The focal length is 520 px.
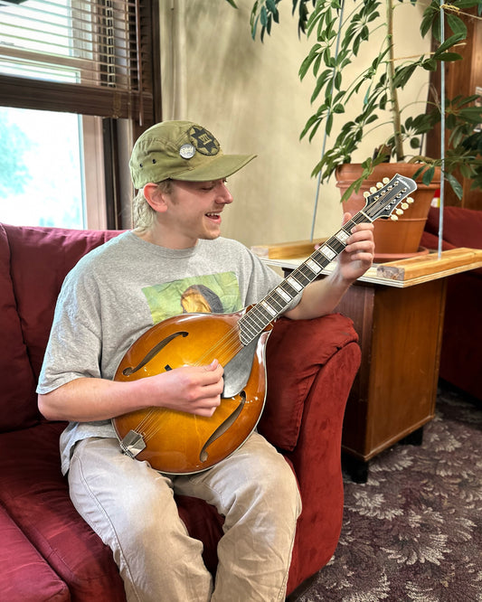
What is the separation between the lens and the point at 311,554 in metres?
1.21

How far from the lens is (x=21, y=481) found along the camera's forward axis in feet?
3.77

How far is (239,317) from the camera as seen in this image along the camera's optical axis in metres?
1.20

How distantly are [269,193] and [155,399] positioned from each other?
1.51 meters

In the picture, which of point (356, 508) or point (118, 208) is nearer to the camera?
point (356, 508)

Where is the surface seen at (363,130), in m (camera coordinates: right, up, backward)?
(0.66, 0.91, -2.80)

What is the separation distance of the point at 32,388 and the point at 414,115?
2.67 m

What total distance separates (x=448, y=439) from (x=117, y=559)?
1591 mm

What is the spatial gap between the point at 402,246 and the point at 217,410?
992 millimetres

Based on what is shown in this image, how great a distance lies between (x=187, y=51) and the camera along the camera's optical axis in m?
1.93

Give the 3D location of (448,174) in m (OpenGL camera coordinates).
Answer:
(0.65, 0.40, -1.64)

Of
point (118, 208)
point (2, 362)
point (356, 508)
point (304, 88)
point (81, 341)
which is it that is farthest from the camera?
point (304, 88)

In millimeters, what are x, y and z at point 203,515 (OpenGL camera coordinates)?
(-76, -439, -1067)

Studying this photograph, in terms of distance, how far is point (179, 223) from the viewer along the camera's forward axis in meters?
1.22

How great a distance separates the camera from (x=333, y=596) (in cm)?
130

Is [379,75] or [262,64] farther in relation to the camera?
[379,75]

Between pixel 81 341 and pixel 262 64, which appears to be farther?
pixel 262 64

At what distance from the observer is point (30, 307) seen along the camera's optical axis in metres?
1.39

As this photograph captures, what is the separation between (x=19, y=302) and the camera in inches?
54.7

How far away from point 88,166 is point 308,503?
4.53ft

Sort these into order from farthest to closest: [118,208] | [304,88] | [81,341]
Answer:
[304,88], [118,208], [81,341]

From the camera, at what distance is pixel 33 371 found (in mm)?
1384

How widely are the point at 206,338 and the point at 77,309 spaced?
282 mm
